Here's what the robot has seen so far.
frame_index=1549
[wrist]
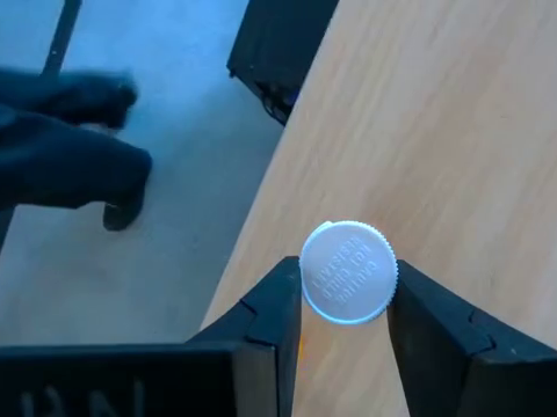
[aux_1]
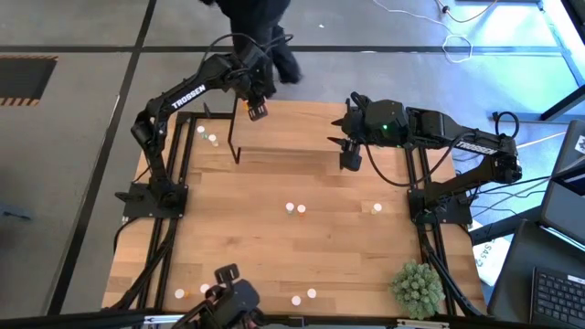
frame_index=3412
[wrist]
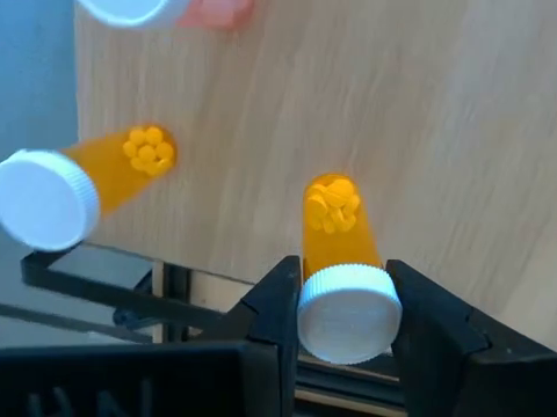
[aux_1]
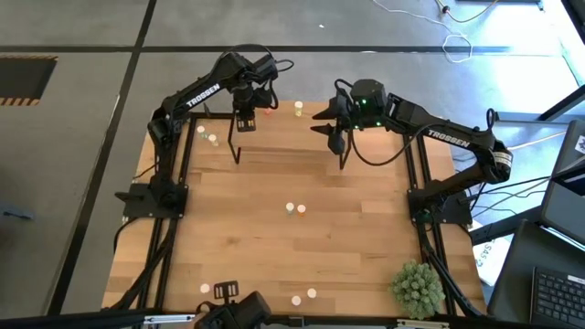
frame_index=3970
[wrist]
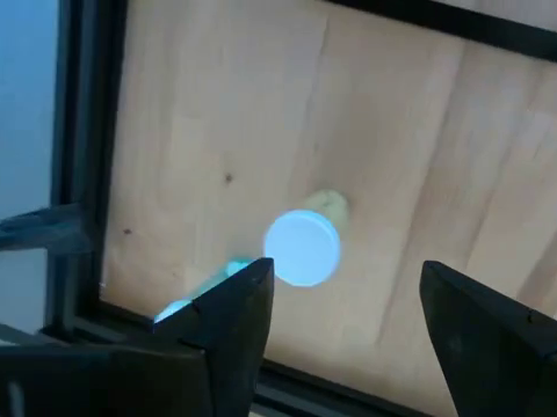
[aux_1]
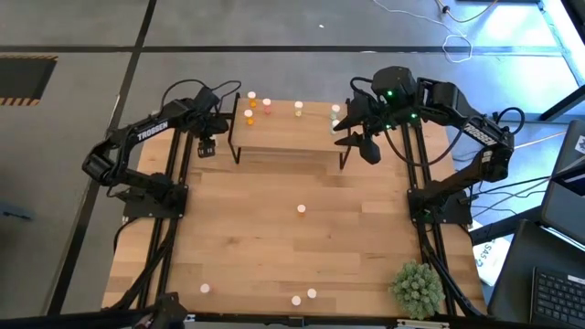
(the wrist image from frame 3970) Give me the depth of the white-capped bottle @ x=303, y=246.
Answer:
0.120 m
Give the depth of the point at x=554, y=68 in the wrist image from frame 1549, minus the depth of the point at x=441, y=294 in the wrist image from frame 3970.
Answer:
0.067 m
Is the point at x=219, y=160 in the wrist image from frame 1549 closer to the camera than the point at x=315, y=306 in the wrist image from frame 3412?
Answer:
no
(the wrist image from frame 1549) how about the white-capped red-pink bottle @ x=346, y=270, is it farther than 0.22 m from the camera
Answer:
no
